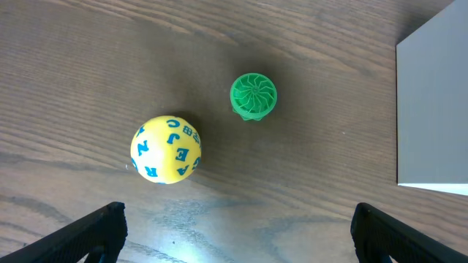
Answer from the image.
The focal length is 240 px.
Along the image's vertical axis, the green toy is displaced from the yellow ball in this direction: up.
To reach the green toy, the yellow ball would have to move horizontally in the image, toward the right.
